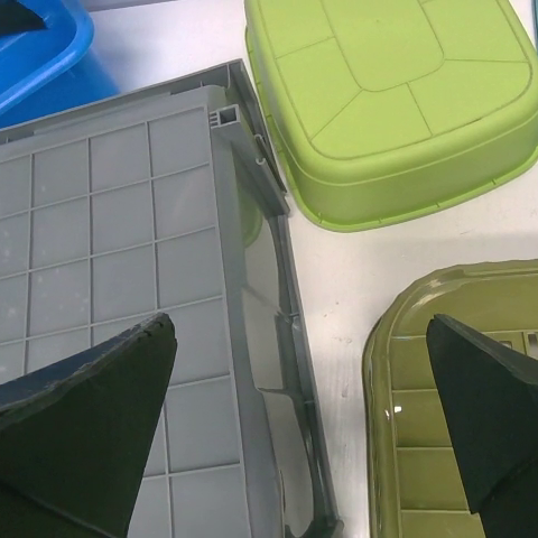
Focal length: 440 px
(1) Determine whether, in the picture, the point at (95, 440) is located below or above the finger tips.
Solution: below
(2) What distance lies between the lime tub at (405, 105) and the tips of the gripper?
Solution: approx. 30.9 centimeters
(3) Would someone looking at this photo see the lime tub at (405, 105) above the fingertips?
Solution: yes
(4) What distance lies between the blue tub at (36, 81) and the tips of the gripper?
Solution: approx. 43.8 centimeters
